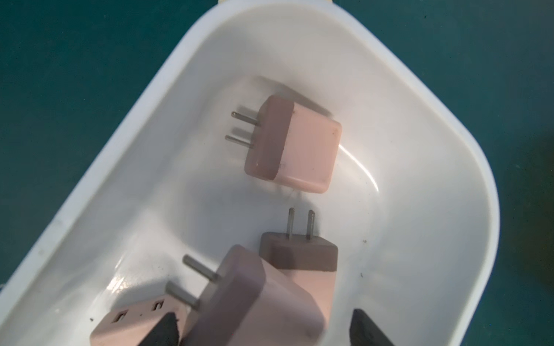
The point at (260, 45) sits 0.116 m from the camera.
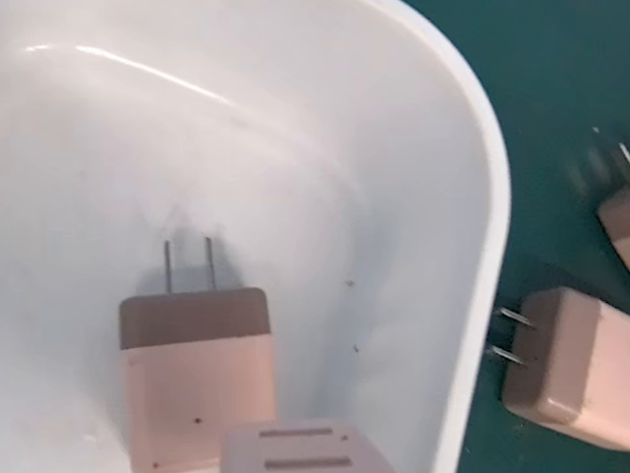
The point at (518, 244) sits 0.237 m from the camera.
